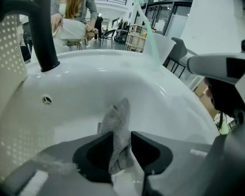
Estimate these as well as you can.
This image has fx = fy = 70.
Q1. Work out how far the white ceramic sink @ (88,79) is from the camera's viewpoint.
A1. Around 10.2 centimetres.

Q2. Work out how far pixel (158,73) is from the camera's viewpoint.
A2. Around 14.4 centimetres.

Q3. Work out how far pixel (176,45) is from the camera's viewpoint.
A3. Around 85.4 centimetres.

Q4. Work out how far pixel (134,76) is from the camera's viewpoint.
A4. Around 12.3 centimetres.

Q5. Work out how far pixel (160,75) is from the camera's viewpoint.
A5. Around 14.2 centimetres.

